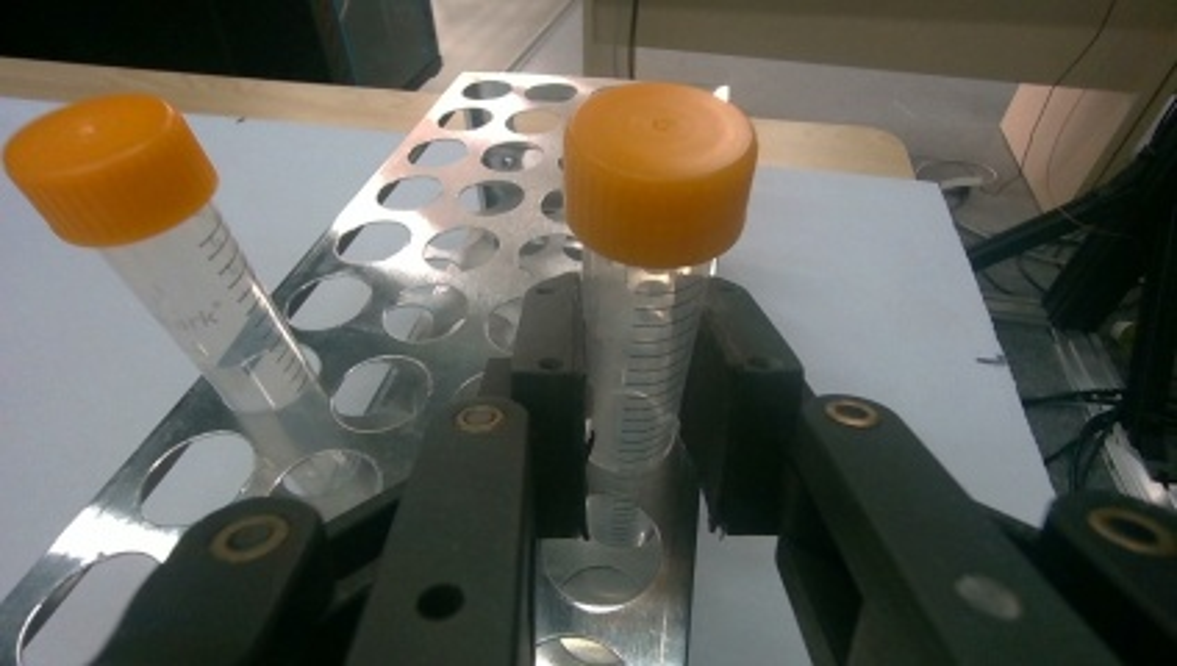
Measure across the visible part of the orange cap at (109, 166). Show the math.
Actual span ≈ 2.1 cm
Opposite edges: (78, 105), (144, 236)
Span in pixels = sqrt((144 - 78)^2 + (236 - 105)^2) = 147 px
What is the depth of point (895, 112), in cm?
190.9
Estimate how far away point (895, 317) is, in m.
0.242
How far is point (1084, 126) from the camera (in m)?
1.376
